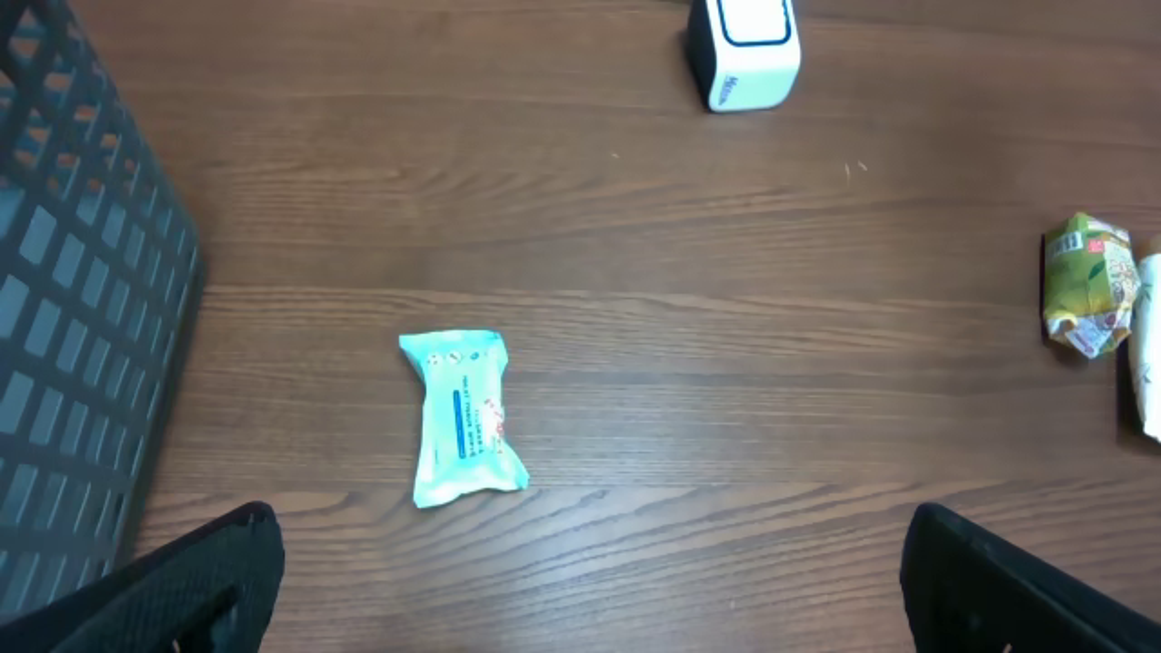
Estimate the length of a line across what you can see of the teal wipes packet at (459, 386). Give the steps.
Physical size ≈ 12.0 cm
Edge pixels: (454, 330), (471, 490)
Apparent size = sqrt((471 - 454)^2 + (490 - 330)^2) = 161 px
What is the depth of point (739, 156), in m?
0.58
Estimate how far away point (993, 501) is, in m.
0.47
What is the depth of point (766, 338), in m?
0.50
